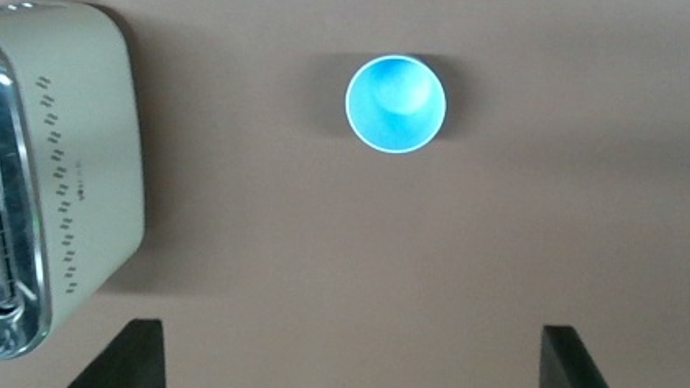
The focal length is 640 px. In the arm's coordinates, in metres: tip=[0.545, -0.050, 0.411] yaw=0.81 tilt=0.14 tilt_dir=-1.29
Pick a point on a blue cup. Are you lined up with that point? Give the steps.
Blue cup: pixel (394, 96)
Spot straight below the gripper: (414, 92)
Gap right in the picture ≈ -0.018 m
Gap up in the picture ≈ -0.004 m
Picture right, in the arm's axes = (cos(yaw), sin(yaw)) = (cos(0.81), sin(0.81)) = (0.689, 0.724)
Picture up, in the arm's axes = (-sin(yaw), cos(yaw)) = (-0.724, 0.689)
Move = gap right × picture right + gap up × picture up = -0.018 × (0.689, 0.724) + (-0.004) × (-0.724, 0.689) = (-0.010, -0.016) m
Goal = tip + move = (0.545, -0.050) + (-0.010, -0.016) = (0.535, -0.066) m
Length of the move = √((-0.010)² + (-0.016)²) = 0.019 m
Lined up (within 0.02 m)? 0.019 < 0.02, so yes
